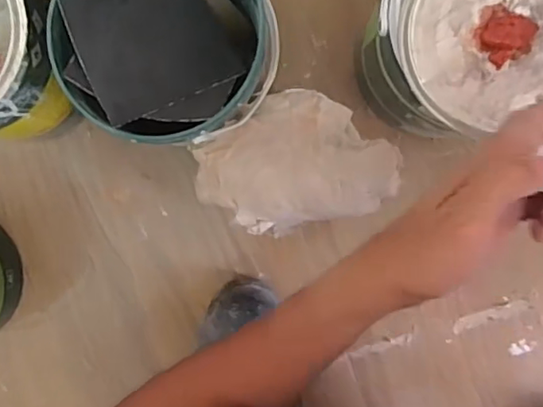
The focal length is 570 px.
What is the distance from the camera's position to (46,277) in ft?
2.071

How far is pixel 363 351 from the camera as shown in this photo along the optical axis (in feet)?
2.128

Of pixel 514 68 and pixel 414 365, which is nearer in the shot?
pixel 514 68

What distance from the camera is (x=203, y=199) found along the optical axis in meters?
0.543

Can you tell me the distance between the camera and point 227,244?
2.105 ft

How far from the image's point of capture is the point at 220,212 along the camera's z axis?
0.637 meters

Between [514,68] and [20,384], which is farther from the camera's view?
[20,384]

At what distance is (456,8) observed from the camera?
409 millimetres

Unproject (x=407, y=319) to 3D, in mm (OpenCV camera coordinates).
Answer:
(141, 123, 647)

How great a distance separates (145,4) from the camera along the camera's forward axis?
467mm

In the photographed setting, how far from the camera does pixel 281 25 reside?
2.060 ft

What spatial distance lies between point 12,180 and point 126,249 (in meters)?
0.158

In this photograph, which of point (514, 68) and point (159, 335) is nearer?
point (514, 68)

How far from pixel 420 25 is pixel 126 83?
225mm

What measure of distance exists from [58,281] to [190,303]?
0.508ft

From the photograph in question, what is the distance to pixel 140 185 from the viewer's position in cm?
62.7

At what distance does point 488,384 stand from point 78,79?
1.715 feet

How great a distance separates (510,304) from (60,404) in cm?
51.2

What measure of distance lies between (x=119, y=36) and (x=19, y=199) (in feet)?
0.940

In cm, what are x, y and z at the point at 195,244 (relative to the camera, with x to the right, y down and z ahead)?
(-8.9, 4.6, 64.1)

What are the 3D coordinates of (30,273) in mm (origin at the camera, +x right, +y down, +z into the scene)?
(-281, 82, 629)
